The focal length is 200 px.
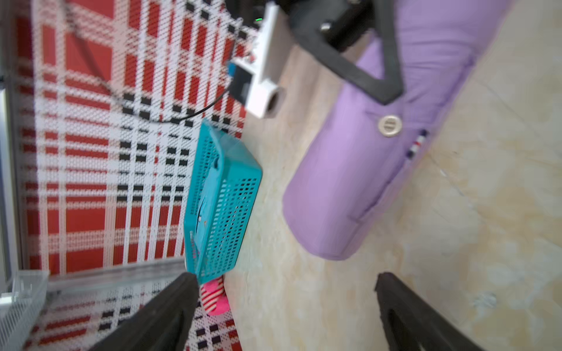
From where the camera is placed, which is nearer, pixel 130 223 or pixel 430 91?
pixel 430 91

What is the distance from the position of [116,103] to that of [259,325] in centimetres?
56.3

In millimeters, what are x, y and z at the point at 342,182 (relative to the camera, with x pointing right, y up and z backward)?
(46, -7, -153)

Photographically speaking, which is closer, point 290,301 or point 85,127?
point 290,301

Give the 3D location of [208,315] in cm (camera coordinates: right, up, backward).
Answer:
(-21.6, -38.3, -56.6)

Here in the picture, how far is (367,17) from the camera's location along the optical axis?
14.6 cm

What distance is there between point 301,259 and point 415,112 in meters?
0.243

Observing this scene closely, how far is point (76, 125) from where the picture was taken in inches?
17.15

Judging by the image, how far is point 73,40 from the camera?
39.2 centimetres

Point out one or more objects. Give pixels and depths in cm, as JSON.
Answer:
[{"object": "pale button", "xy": [389, 125], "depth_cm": 14.0}]

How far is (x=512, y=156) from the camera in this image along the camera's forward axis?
13.3 cm

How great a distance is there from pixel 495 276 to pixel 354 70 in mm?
165

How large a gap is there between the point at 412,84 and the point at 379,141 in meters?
0.040

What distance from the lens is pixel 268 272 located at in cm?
38.1

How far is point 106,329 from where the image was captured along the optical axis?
467mm

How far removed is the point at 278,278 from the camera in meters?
0.352

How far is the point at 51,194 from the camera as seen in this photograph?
1.479ft

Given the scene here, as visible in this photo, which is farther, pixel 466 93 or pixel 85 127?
pixel 85 127
